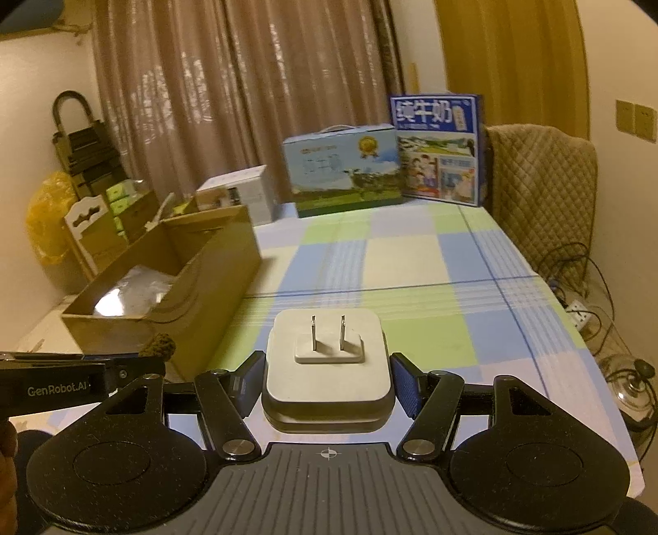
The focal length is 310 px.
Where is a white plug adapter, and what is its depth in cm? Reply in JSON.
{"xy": [327, 370], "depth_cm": 11.5}
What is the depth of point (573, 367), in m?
0.28
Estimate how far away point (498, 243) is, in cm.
54.2
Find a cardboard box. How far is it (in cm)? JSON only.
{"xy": [209, 250], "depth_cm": 42.5}
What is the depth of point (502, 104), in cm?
64.9
